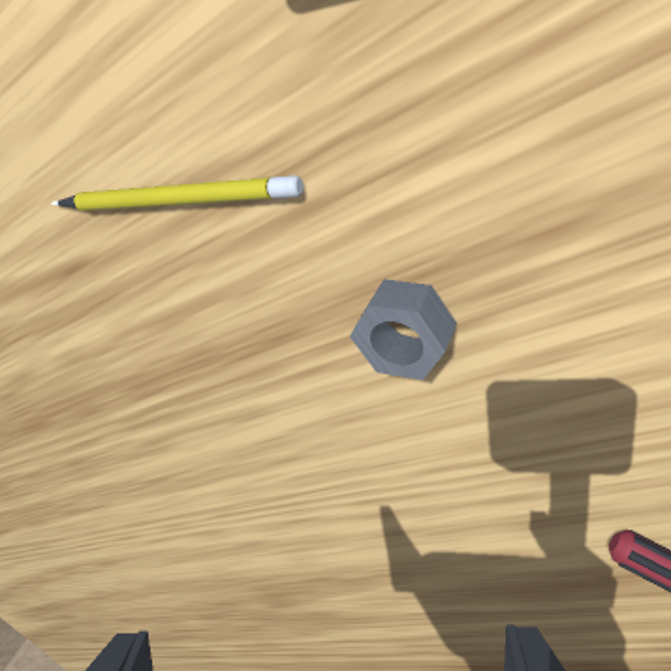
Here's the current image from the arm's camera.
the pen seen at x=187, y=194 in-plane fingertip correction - 61 mm to the left, then 58 mm up
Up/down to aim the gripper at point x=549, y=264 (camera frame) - Up
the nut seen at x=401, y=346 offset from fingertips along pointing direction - 157 mm
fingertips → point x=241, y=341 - 202 mm
